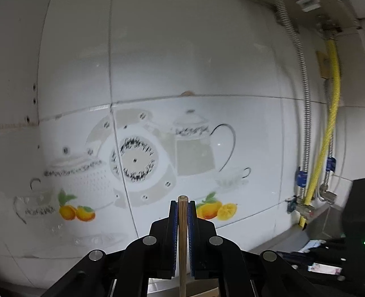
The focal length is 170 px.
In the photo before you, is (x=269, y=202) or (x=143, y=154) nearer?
(x=143, y=154)

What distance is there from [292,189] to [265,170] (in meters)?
0.13

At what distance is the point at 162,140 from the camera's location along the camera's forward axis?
0.26 metres

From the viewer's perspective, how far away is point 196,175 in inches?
11.34

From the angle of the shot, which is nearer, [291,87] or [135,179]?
[135,179]

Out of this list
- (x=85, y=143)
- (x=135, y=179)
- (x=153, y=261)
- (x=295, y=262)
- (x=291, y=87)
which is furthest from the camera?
(x=291, y=87)

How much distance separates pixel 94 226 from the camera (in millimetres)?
245

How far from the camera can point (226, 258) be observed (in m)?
0.06

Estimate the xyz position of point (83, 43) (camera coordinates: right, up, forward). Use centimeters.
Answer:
(-15.3, 16.6, 20.2)

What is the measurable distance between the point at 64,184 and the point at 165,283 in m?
0.29

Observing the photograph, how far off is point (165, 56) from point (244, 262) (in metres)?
0.27

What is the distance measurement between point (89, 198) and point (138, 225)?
0.10 metres

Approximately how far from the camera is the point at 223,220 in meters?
0.32

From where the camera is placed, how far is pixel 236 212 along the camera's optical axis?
327mm

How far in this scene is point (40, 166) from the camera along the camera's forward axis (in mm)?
205

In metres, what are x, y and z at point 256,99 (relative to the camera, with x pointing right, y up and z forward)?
(0.142, 0.095, 0.305)

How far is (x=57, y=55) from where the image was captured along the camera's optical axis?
0.19 m
